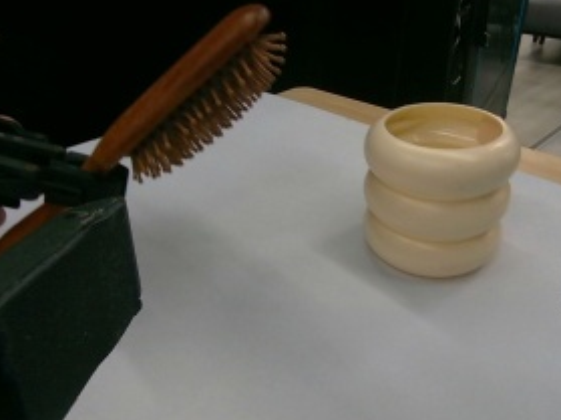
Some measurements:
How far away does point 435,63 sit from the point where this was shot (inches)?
It's 59.5 in away.
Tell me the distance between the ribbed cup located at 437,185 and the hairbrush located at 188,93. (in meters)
I'd say 0.154 m.
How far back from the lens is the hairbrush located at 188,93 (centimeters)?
Roughly 24.5 cm.
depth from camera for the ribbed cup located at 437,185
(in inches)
The ribbed cup located at 437,185 sits about 10.2 in away.
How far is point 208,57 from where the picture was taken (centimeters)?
About 23.6 cm from the camera.
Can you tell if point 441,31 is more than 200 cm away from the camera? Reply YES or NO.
NO
